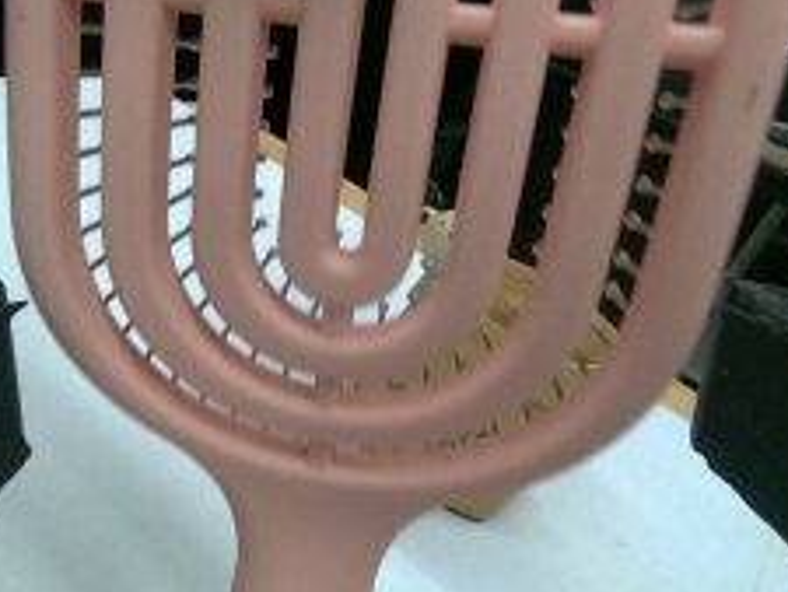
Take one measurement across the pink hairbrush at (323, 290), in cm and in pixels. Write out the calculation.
Actual span ~ 7.0 cm
Edge pixels: (33, 290), (712, 290)
Span in pixels = 712 - 33 = 679 px
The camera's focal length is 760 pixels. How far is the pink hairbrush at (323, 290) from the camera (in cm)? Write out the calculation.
Distance from the camera = focal length * actual span / span in pixels = 760 * 7.0 / 679 = 7.8 cm
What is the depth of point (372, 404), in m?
0.084
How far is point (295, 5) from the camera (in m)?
0.065
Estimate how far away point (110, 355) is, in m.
0.087
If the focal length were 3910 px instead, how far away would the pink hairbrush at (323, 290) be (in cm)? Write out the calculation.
Distance from the camera = focal length * actual span / span in pixels = 3910 * 7.0 / 679 = 40.3 cm
